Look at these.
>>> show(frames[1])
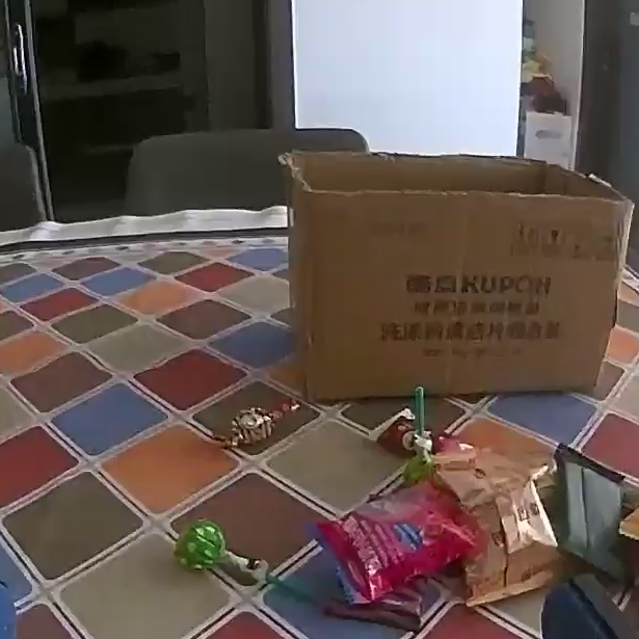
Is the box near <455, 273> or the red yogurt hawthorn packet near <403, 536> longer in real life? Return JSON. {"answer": "box"}
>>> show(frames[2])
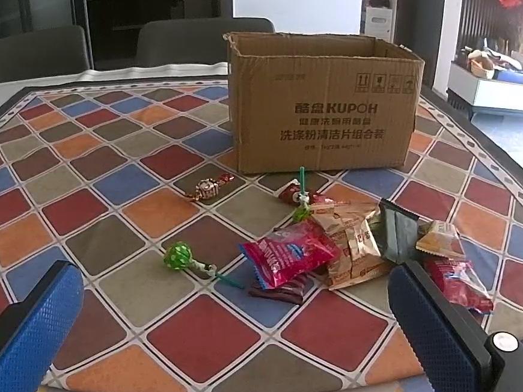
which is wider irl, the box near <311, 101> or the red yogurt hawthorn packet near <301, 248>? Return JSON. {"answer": "box"}
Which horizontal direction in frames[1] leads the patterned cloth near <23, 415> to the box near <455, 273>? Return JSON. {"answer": "right"}
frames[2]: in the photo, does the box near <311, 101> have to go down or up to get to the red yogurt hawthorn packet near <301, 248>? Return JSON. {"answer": "down"}
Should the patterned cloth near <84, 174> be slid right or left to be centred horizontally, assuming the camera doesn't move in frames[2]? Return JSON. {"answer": "right"}
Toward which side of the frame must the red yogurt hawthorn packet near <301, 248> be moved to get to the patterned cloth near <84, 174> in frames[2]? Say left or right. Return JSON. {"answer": "left"}
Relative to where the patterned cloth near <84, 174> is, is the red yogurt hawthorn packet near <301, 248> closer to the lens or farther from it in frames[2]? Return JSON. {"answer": "closer"}
